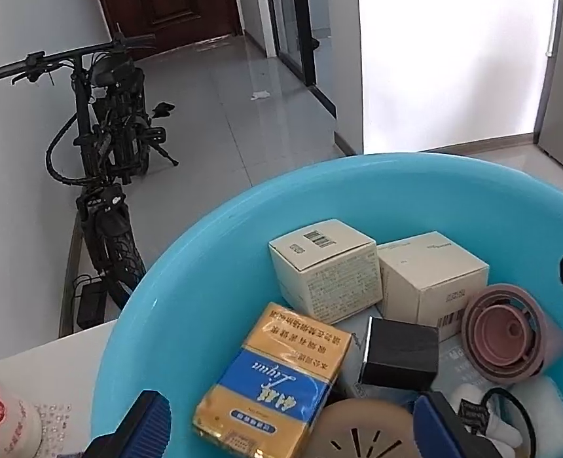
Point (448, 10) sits 1.24 meters from the camera.
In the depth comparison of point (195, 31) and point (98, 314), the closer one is point (98, 314).
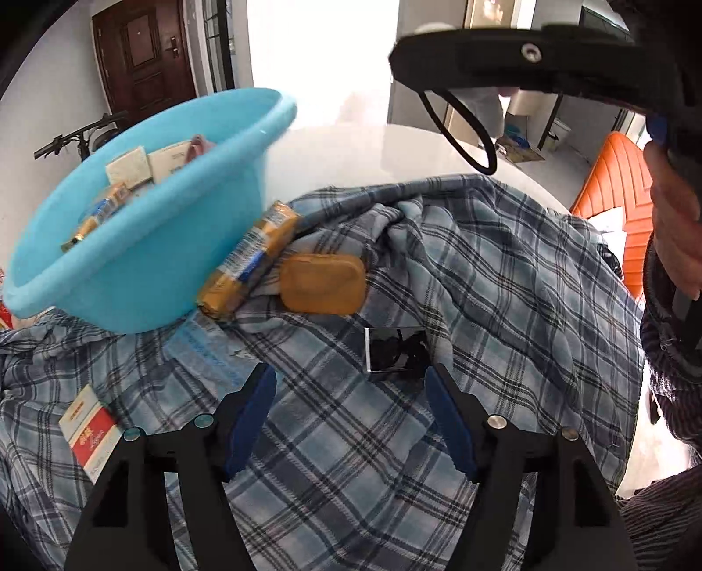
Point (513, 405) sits 0.17 meters from the camera.
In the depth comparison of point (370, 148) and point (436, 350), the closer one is point (436, 350).
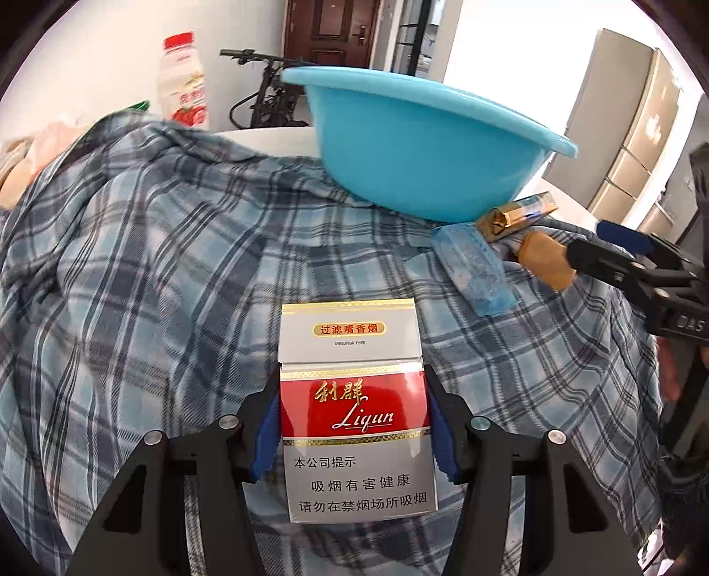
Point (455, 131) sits 0.14 meters from the camera.
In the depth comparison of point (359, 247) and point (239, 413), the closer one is point (239, 413).
